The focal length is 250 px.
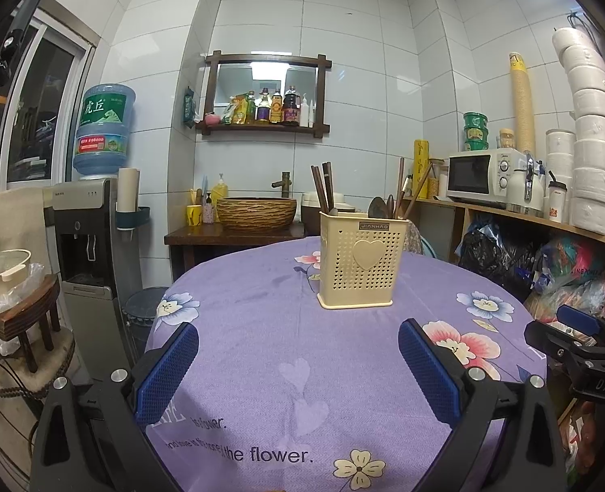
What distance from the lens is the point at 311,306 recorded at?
40.8cm

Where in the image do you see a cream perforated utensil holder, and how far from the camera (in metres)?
(360, 265), 0.391 metres

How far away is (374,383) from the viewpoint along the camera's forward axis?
0.760 ft

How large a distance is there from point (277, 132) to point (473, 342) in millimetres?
1389

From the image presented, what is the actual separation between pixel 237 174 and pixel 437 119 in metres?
1.32

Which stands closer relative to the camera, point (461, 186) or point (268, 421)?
point (268, 421)

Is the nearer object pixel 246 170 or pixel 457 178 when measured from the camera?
pixel 457 178

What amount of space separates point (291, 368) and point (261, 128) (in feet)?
4.29

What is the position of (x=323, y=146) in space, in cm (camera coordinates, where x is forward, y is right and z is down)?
(140.4, 12.7, -59.6)

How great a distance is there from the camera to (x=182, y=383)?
0.686ft

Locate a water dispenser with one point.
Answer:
(96, 231)

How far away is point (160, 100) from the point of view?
848mm

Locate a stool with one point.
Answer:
(26,316)

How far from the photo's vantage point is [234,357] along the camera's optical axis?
26.5cm

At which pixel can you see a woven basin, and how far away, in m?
[257, 213], 1.012 m

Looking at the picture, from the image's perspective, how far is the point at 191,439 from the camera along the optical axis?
0.14 meters

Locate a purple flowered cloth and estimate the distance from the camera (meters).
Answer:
(257, 344), 0.295 meters

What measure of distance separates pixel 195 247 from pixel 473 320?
3.328 feet

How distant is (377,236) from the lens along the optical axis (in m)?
0.38

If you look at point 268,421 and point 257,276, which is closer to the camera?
point 268,421

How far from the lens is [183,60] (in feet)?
2.72

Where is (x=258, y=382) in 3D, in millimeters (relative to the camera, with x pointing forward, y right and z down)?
(228, -45, 141)

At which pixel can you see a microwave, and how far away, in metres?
(484, 174), 0.881 metres
